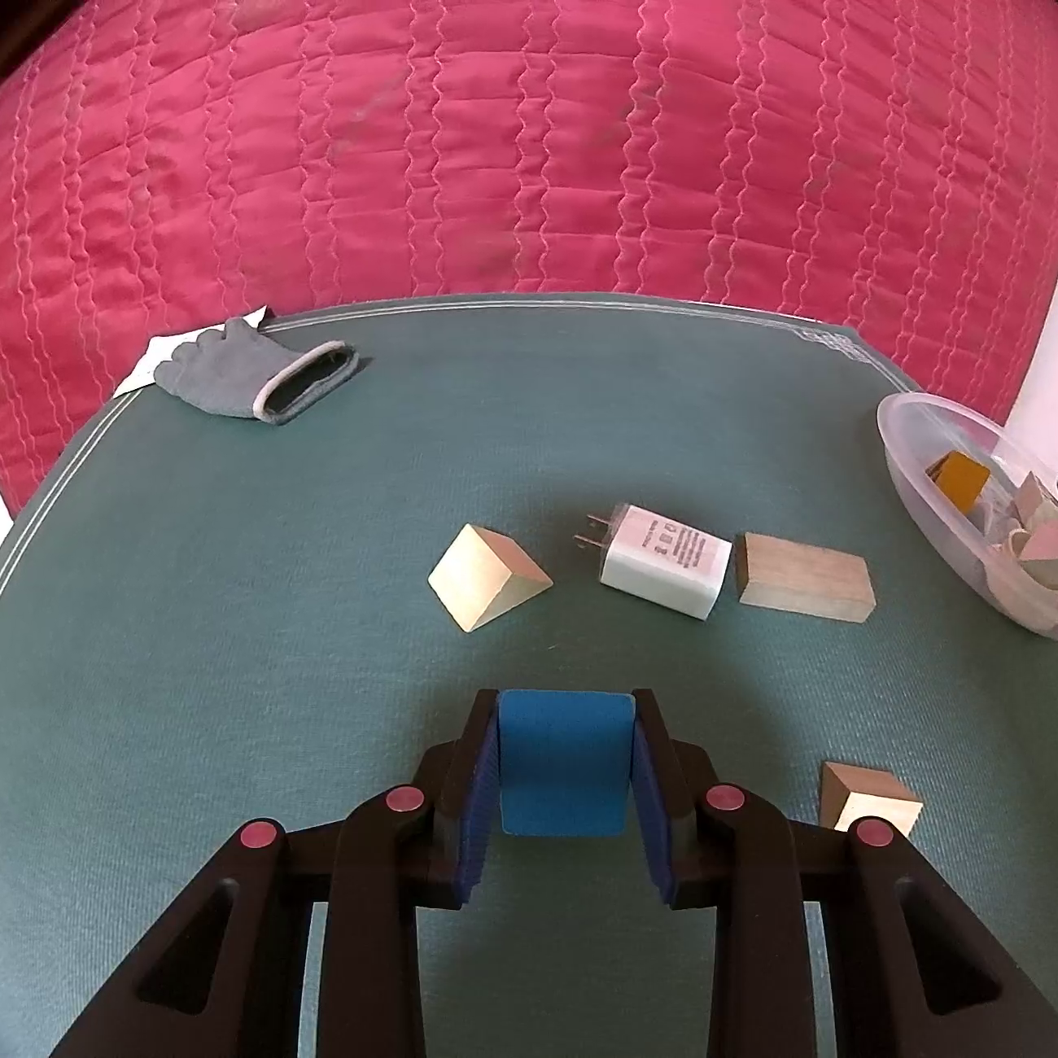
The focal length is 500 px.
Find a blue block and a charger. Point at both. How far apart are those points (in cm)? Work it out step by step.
Blue block: pixel (564, 744), depth: about 10.7 cm
Charger: pixel (658, 560), depth: about 17.5 cm
Difference in the image plane: about 5.3 cm
Depth difference = 17.5 - 10.7 = 6.8 cm
Straight-line distance = sqrt(difference in the image plane^2 + depth difference^2) = sqrt(5.3^2 + 6.8^2) = 8.6 cm
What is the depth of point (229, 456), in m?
0.235
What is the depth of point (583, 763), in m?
0.108
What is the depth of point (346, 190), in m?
0.320
